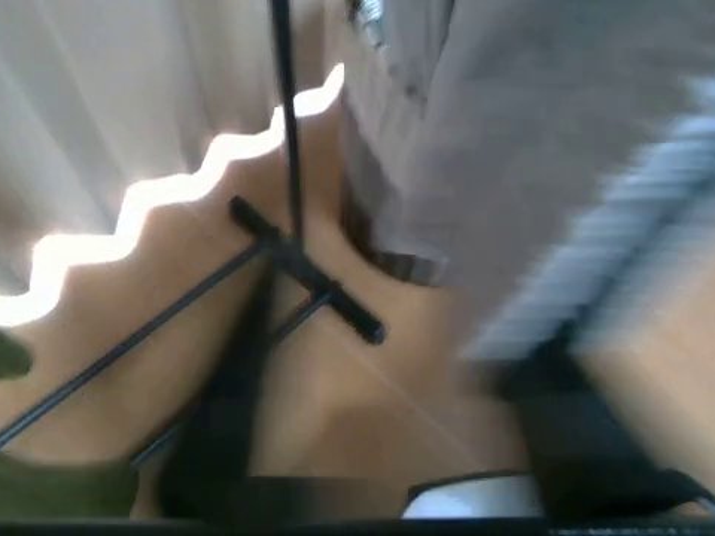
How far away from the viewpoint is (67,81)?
2.007ft

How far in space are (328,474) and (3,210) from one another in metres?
0.611

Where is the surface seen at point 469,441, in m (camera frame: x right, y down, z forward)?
(0.177, 0.275, 0.778)

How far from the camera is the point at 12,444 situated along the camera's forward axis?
725mm

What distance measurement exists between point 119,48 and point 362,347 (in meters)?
0.586

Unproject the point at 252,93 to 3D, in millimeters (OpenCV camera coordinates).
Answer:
(-186, -309, 851)

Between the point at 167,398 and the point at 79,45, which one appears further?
the point at 167,398

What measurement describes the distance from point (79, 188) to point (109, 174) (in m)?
0.048

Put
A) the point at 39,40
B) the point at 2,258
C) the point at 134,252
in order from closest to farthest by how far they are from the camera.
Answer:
the point at 39,40, the point at 2,258, the point at 134,252

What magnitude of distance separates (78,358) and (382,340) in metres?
0.520

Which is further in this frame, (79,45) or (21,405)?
(21,405)

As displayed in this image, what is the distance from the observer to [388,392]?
0.815 m

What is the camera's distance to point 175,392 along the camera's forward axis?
0.793 metres

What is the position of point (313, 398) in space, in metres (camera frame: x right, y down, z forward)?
(-0.074, 0.216, 0.806)

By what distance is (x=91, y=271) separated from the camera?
2.850 feet

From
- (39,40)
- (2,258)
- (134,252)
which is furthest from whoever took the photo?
(134,252)

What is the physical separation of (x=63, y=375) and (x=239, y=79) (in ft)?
1.892

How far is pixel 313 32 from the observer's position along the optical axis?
34.21 inches

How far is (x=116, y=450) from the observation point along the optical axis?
2.413ft

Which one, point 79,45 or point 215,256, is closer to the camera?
point 79,45

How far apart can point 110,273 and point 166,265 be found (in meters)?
0.097

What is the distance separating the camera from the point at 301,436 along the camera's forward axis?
0.774m

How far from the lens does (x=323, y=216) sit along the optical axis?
98.4cm
